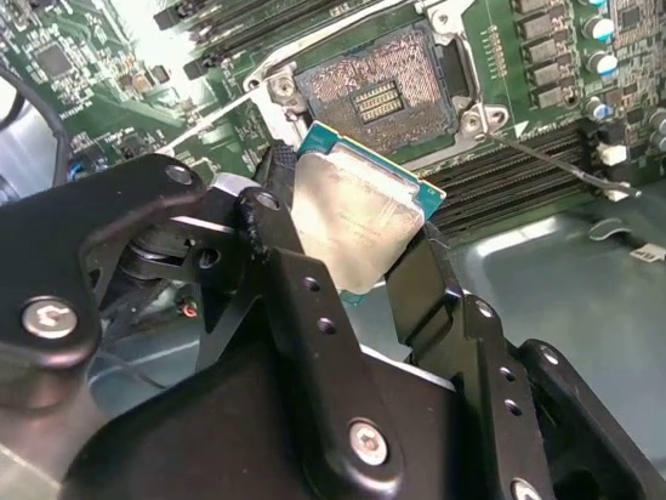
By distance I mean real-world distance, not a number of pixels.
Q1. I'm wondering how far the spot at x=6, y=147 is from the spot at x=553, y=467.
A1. 26.9 cm

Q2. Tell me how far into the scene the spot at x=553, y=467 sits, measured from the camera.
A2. 10.1 cm

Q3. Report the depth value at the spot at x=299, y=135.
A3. 21.2 cm

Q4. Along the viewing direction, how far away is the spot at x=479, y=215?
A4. 24.5 cm

